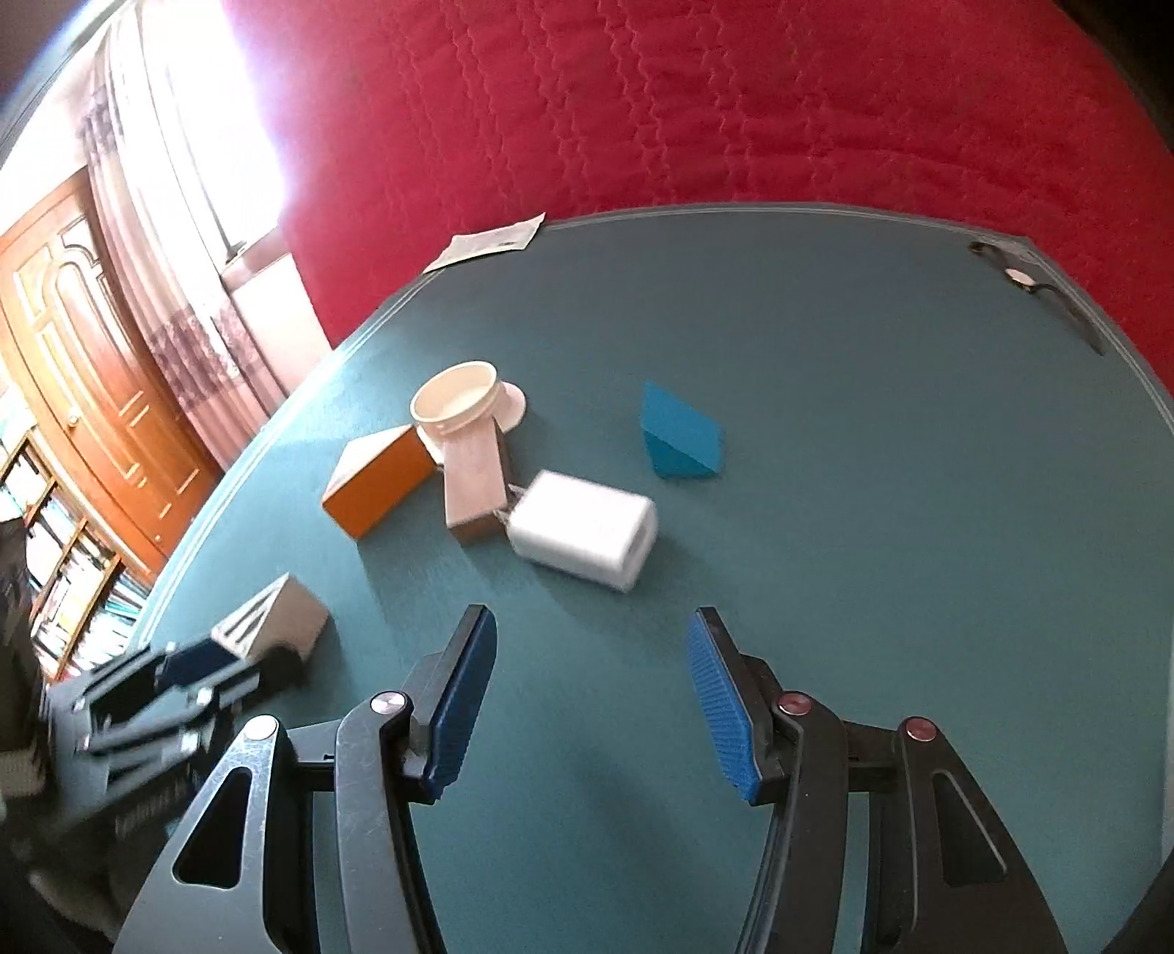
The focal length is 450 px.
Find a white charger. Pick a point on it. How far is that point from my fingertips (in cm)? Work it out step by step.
Where the fingertips would meet: at (591, 624), depth ≈ 12.9 cm
White charger: at (593, 531), depth ≈ 14.3 cm
Ahead = object depth - fingertip depth = 14.3 - 12.9 = 1.4 cm
Right of the fingertips ≈ 0.1 cm
Down from the fingertips ≈ -2.6 cm
Straight-line distance = sqrt(ahead^2 + right^2 + down^2) = sqrt(1.4^2 + 0.1^2 + (-2.6)^2) = 3.0 cm
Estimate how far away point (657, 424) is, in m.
0.17
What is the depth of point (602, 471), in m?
0.19
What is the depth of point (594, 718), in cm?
12.5
